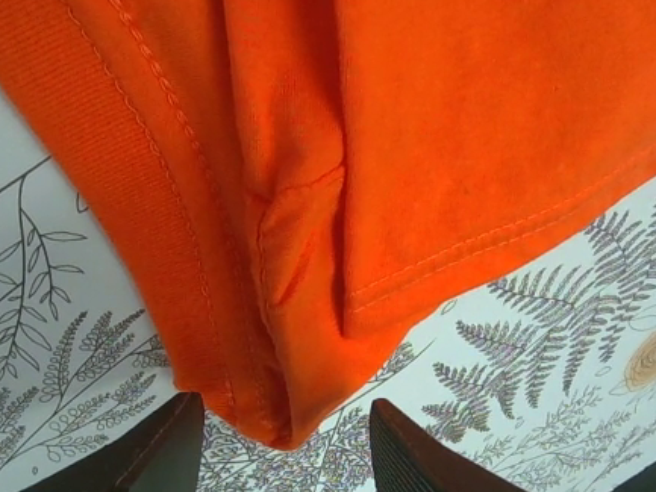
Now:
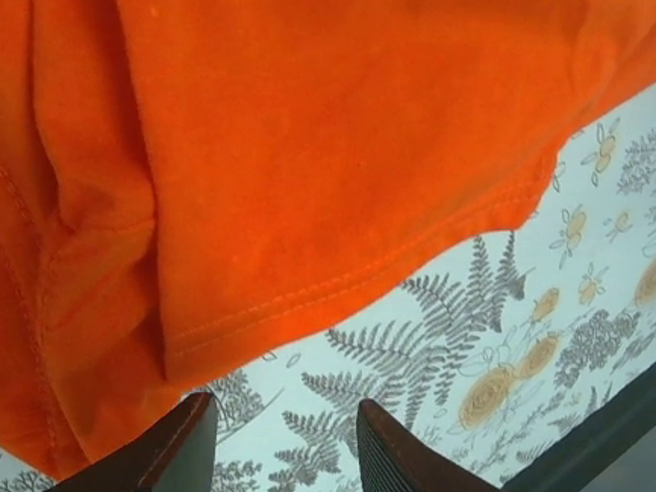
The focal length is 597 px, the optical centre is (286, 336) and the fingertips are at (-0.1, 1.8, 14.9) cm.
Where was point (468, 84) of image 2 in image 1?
out of view
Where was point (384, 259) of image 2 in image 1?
[575, 197]
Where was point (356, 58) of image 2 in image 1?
out of view
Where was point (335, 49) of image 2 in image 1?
out of view
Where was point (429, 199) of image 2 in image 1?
[633, 123]
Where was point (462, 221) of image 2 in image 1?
out of view
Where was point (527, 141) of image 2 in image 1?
out of view
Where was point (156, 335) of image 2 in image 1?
[338, 290]
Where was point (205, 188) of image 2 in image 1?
[392, 129]
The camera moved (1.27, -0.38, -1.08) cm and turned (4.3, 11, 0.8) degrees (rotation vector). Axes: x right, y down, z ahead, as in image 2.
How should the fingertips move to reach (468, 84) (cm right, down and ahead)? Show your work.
Same point in image 1: out of view, so can't triangulate
Estimated depth ≈ 16.5 cm
Right of the camera ≈ 5.1 cm
Down from the camera ≈ -7.1 cm
From the fingertips = (right, down, depth) - fingertips = (5.1, -7.1, 16.5) - (-0.1, 1.8, 14.9) = (5.2, -8.9, 1.6) cm
Would closing now pinch that exact spot? no
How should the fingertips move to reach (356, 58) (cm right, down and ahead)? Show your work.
Same point in image 1: out of view, so can't triangulate
Estimated depth ≈ 14.8 cm
Right of the camera = (x - centre x) × depth / focal length = (356 - 286) × 14.8 / 597 = 1.7 cm
Down from the camera = (y - centre y) × depth / focal length = (58 - 336) × 14.8 / 597 = -6.9 cm
From the fingertips = (right, down, depth) - fingertips = (1.7, -6.9, 14.8) - (-0.1, 1.8, 14.9) = (1.8, -8.7, -0.1) cm
Would closing now pinch that exact spot? no
